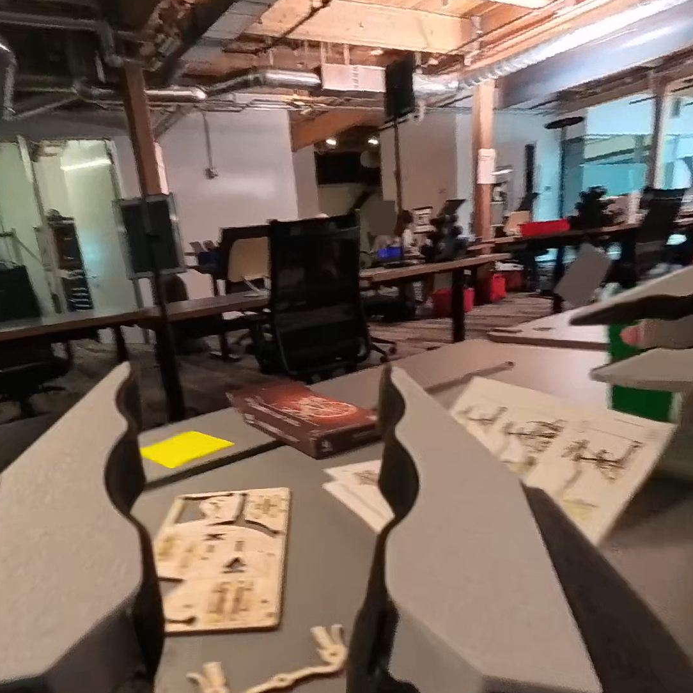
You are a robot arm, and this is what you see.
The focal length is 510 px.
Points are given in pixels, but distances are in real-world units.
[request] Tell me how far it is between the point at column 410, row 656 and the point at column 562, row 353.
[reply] 78.5 cm
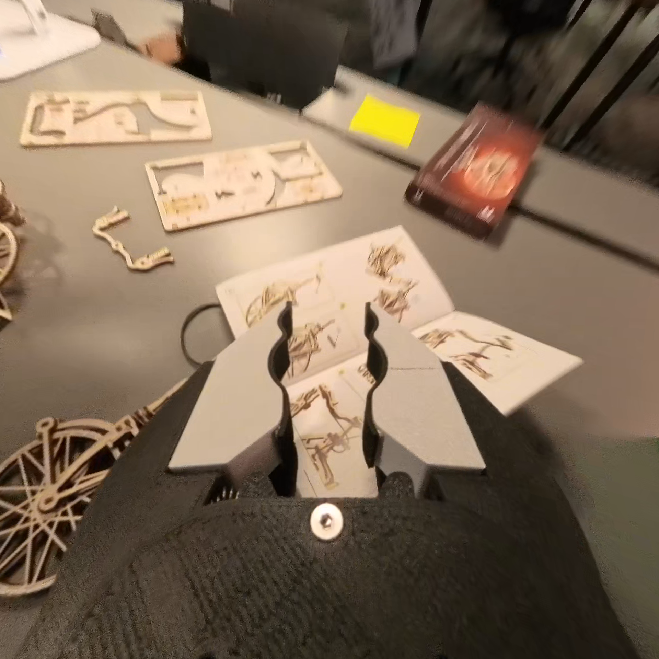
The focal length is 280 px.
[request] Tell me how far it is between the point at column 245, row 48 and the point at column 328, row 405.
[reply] 51.6 cm
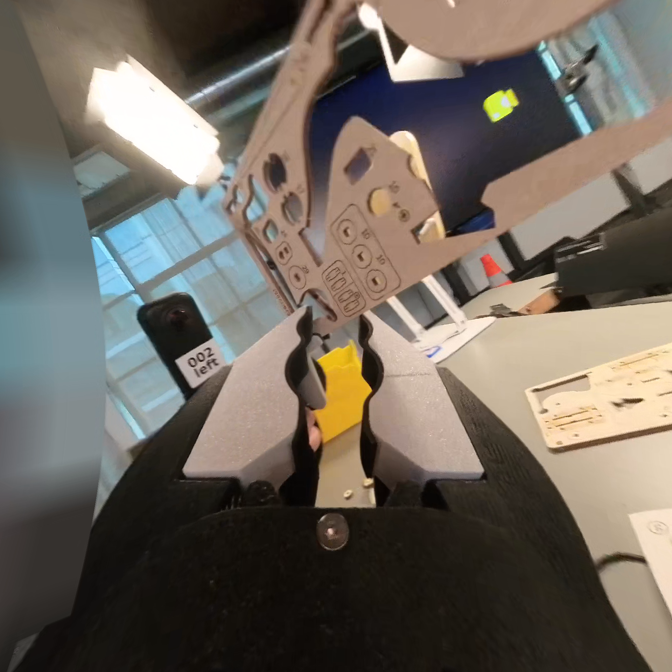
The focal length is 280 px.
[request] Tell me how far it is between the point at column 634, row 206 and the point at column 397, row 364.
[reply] 68.1 cm
